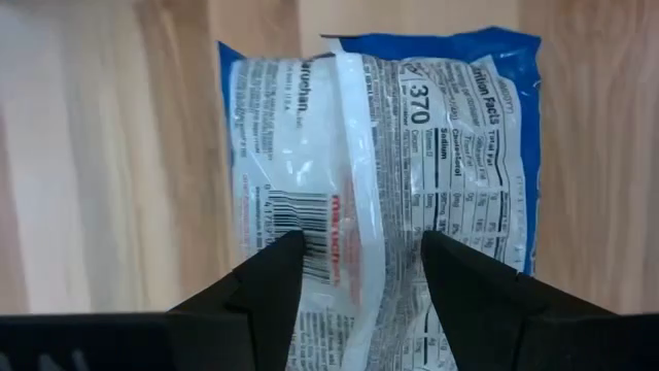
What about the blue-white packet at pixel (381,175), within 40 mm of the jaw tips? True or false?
true

